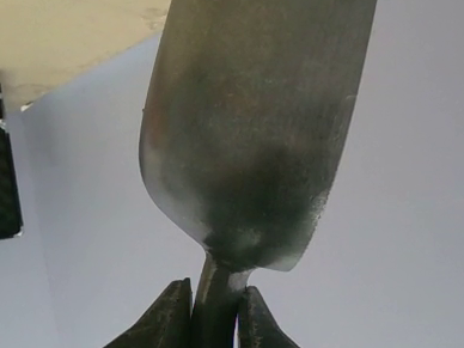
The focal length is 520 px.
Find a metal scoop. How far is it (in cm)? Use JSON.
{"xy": [267, 29], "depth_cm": 10.9}
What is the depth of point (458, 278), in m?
0.442
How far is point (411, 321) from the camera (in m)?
0.483
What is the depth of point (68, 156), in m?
0.899
